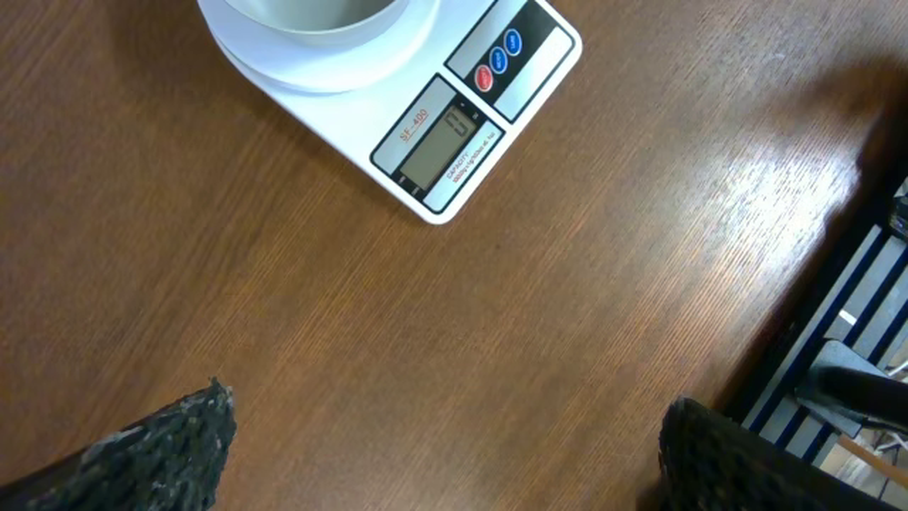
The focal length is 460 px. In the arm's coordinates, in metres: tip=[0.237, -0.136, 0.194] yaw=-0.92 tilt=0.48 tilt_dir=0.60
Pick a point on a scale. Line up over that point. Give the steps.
Scale: at (420, 100)
Spot straight below the gripper: (445, 315)
Error right in the picture ≈ -0.016 m
Error up in the picture ≈ 0.131 m
Picture right, in the arm's axes = (cos(yaw), sin(yaw)) = (cos(-0.92), sin(-0.92)) = (0.606, -0.796)
Picture up, in the arm's axes = (-sin(yaw), cos(yaw)) = (0.796, 0.606)
Move = error right * picture right + error up * picture up = -0.016 * (0.606, -0.796) + 0.131 * (0.796, 0.606) = (0.095, 0.092) m
Target = tip + move = (0.237, -0.136) + (0.095, 0.092) = (0.332, -0.044) m
Length of the move = sqrt(0.095^2 + 0.092^2) = 0.132 m
Lined up before moving (within 0.02 m)? 0.132 >= 0.02, so no
